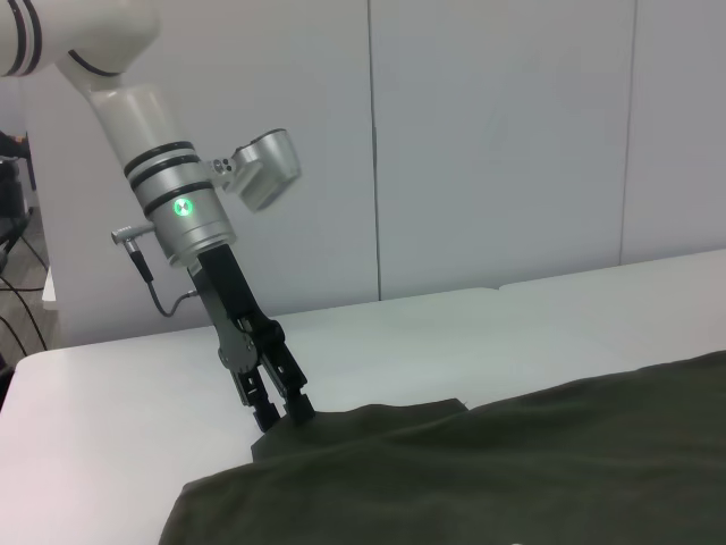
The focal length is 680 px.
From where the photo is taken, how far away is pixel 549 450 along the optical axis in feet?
1.748

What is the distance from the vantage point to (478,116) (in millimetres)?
924

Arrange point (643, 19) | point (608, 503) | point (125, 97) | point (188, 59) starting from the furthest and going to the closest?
point (643, 19) > point (188, 59) > point (125, 97) > point (608, 503)

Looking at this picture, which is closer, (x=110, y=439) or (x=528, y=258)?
(x=110, y=439)

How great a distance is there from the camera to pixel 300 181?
87.4cm

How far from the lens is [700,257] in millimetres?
1078

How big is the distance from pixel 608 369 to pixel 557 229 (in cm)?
37.2

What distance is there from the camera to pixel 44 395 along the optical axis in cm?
69.0

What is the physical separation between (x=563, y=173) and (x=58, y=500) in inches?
29.98

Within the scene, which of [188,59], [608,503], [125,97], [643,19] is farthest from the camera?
[643,19]

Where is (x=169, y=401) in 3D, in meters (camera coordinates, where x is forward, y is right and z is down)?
(0.668, -0.193, 0.123)

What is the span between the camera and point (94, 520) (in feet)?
1.623

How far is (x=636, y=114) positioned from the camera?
3.276 feet

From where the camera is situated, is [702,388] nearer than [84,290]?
Yes

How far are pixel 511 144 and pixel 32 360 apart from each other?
0.658 meters

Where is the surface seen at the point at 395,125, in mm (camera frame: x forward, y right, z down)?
(892, 34, -193)

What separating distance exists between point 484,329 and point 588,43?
0.435m

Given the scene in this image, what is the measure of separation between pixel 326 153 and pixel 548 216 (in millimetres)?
347

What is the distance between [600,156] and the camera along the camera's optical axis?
1.000 meters

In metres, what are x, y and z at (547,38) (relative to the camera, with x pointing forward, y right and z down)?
(0.923, 0.237, -0.315)

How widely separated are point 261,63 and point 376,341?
1.171ft

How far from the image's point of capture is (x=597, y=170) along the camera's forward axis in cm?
100.6

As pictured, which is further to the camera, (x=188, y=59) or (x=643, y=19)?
(x=643, y=19)
